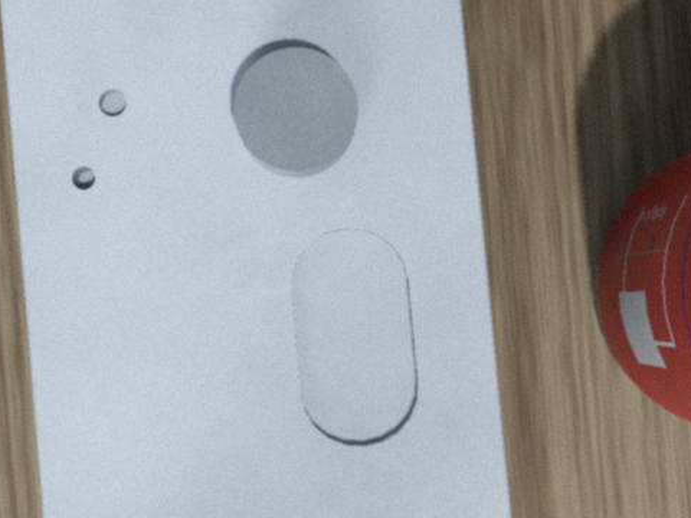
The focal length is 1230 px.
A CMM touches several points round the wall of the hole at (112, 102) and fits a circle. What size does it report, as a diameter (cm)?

0.6 cm

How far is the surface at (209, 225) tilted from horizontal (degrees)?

0°

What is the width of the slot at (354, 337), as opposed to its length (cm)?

2.4 cm

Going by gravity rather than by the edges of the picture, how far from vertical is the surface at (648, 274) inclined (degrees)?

0°

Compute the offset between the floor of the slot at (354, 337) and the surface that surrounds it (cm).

0.4 cm

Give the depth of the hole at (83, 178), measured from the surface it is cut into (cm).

0.8 cm

